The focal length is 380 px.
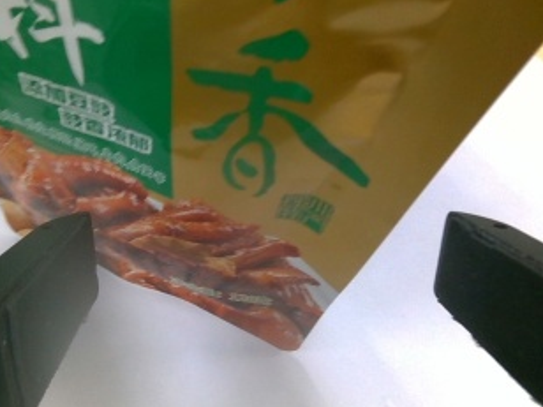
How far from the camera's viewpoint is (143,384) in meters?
0.168

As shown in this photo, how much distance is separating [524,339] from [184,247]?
0.312 ft

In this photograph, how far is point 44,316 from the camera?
0.065 meters

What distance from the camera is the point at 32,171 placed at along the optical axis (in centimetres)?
11.1

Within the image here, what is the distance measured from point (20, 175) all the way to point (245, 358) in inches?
4.89

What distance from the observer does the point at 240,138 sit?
3.38 inches

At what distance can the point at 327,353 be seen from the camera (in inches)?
7.27

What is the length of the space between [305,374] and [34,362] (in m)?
0.140

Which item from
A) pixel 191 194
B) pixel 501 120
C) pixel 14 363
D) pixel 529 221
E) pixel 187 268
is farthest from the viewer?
pixel 501 120

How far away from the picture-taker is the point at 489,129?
0.856ft

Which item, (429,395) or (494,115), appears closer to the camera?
(429,395)

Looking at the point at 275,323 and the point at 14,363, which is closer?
the point at 14,363

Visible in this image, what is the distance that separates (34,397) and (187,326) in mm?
123

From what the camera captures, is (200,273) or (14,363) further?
(200,273)

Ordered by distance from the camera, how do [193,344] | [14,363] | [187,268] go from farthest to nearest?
[193,344]
[187,268]
[14,363]

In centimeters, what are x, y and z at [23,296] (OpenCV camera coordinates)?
(-4.0, 1.5, 5.8)

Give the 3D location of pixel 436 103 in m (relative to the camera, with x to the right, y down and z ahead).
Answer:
(0.028, -0.017, 0.069)

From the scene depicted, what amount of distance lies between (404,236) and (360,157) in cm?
14.9

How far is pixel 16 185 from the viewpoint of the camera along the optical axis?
0.128 m

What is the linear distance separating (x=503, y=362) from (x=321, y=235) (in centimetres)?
4.7

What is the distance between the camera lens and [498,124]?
264 mm

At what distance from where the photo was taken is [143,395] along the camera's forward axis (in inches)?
6.54

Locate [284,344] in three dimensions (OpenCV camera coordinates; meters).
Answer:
(0.006, 0.065, 0.177)
